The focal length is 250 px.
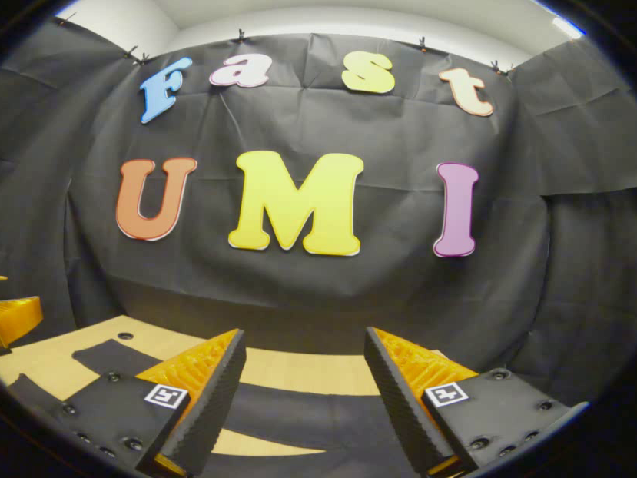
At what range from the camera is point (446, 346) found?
0.703m

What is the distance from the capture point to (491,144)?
0.679m

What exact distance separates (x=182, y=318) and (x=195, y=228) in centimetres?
32.9

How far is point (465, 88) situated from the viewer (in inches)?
27.39

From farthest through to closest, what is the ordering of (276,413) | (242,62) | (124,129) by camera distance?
(242,62) → (124,129) → (276,413)

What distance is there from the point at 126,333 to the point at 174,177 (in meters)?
0.594

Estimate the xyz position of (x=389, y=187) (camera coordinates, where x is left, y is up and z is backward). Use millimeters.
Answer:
(-204, 166, -670)

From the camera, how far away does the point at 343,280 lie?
0.641 meters

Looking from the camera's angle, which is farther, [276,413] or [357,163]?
[357,163]

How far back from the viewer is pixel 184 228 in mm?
656

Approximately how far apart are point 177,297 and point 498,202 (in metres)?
1.107

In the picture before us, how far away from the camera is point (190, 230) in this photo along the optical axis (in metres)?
0.656

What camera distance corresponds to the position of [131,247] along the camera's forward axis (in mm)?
597

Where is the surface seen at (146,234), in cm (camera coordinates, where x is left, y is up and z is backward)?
(52.4, 1.1, -62.0)

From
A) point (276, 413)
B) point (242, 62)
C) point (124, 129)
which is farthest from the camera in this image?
point (242, 62)

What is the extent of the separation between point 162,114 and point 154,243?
1.680 ft

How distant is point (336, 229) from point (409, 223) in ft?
0.686

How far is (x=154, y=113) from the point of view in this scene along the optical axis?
0.613 m

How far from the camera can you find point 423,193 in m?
0.669

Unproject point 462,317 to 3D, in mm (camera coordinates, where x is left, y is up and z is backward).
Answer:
(-492, -303, -699)

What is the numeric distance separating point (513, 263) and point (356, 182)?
0.657 metres

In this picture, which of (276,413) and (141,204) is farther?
(141,204)

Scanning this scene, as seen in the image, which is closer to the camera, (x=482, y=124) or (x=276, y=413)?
(x=276, y=413)
